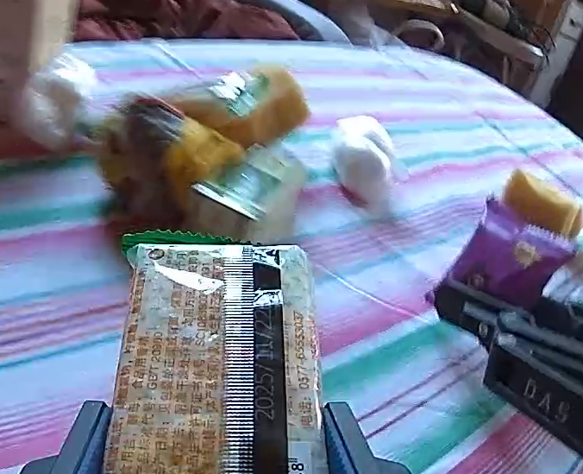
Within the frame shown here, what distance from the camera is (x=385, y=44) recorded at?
1.135 m

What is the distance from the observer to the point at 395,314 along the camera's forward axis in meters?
0.254

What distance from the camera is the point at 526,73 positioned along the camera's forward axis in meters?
1.989

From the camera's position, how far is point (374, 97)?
506 millimetres

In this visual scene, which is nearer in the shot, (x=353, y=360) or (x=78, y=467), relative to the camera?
(x=78, y=467)

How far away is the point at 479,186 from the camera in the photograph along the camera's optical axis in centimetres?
41.7

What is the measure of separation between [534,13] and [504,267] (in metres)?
2.152

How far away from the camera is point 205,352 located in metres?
0.117

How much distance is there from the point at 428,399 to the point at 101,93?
29.3cm

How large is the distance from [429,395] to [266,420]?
13.1cm

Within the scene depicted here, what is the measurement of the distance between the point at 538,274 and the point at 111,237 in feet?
0.638

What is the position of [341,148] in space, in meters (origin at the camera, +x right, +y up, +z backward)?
(0.033, 0.056, -0.334)

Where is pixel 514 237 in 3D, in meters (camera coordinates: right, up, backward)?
(0.101, 0.001, -0.224)

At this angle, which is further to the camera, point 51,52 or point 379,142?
point 379,142

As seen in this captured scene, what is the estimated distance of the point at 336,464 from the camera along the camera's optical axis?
0.320ft

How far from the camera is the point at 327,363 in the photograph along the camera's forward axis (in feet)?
0.702

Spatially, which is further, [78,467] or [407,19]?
[407,19]

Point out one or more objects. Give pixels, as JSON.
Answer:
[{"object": "clear-wrapped cracker packet", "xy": [218, 404]}]
